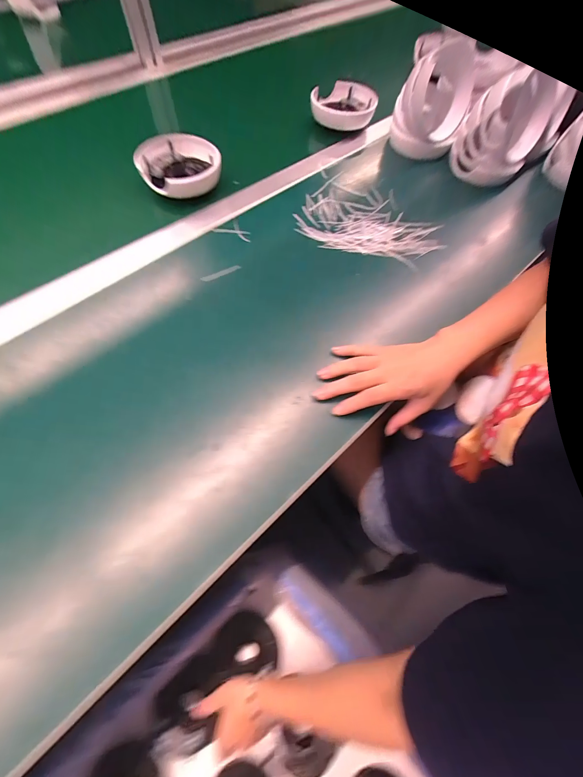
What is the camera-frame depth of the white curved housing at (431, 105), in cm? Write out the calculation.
Edge pixels: (465, 37), (406, 158)
Physical size across the line of sight ≈ 23.4 cm
Apparent size = √((465 - 406)² + (158 - 37)²) = 135 px
Focal length ≈ 310 px
Depth = focal length × physical size / apparent size = 310 × 23.4 / 135 = 53.7 cm
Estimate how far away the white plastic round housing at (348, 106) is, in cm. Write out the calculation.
Edge pixels: (310, 103), (378, 103)
Physical size across the line of sight ≈ 13.2 cm
Apparent size = 378 - 310 = 68 px
Depth = focal length × physical size / apparent size = 310 × 13.2 / 68 = 60.2 cm
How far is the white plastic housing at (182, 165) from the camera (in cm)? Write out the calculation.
Edge pixels: (133, 161), (221, 161)
Physical size across the line of sight ≈ 13.3 cm
Apparent size = 221 - 133 = 88 px
Depth = focal length × physical size / apparent size = 310 × 13.3 / 88 = 46.9 cm
